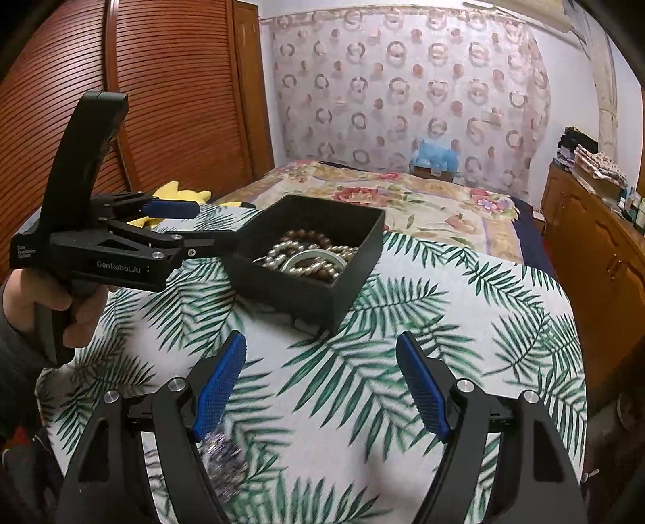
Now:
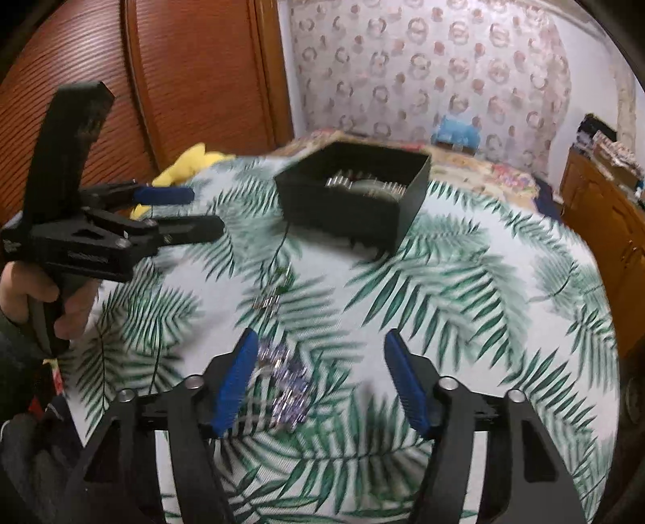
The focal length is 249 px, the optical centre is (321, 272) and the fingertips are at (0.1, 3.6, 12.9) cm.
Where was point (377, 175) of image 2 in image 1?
[329, 235]
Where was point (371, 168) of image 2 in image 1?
[324, 226]
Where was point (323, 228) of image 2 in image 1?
[266, 301]
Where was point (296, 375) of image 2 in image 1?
[231, 454]
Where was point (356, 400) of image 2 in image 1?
[283, 481]
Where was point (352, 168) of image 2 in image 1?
[304, 227]
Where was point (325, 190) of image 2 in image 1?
[261, 269]
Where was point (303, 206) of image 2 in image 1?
[246, 280]
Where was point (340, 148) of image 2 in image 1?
[293, 204]
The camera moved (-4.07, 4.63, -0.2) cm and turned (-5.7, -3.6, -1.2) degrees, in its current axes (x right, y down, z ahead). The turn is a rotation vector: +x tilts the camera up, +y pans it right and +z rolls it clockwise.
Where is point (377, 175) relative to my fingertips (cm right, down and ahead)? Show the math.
In image 1: (329, 235)
Lens distortion: too large to triangulate
Depth ≈ 29.3 cm
Right of the camera ≈ 7.1 cm
Down from the camera ≈ -12.3 cm
Offset = (right, down, depth) - fingertips = (7.1, -12.3, 29.3) - (0.1, 3.6, 12.9) = (7.0, -15.9, 16.4) cm
If I closed now, would that point be between the fingertips? no
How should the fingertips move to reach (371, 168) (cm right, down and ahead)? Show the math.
In image 1: (324, 226)
Lens distortion: too large to triangulate
Depth ≈ 29.2 cm
Right of the camera ≈ 6.5 cm
Down from the camera ≈ -13.2 cm
Offset = (right, down, depth) - fingertips = (6.5, -13.2, 29.2) - (0.1, 3.6, 12.9) = (6.4, -16.8, 16.3) cm
If I closed now, would that point be between the fingertips? no
